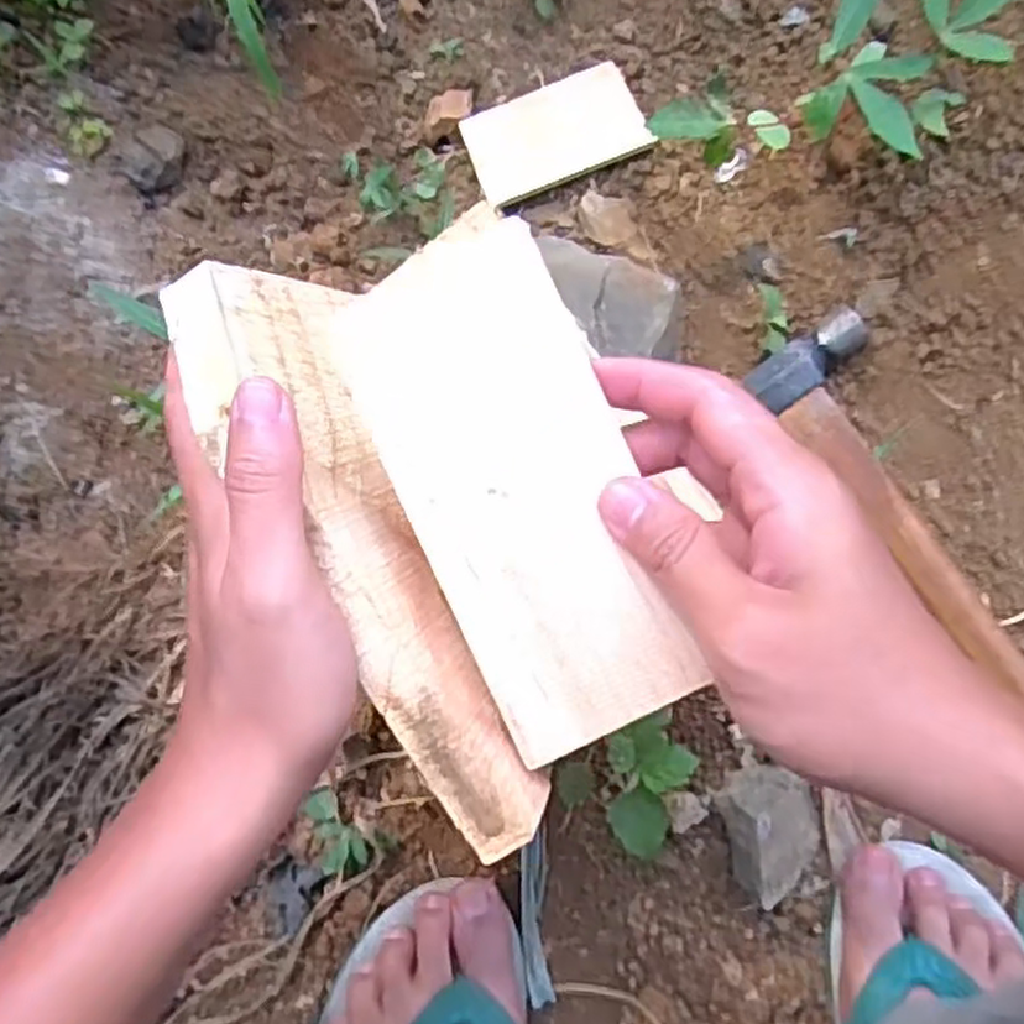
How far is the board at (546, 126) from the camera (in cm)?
56.9
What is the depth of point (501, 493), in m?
0.290
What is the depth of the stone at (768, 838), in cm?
48.1
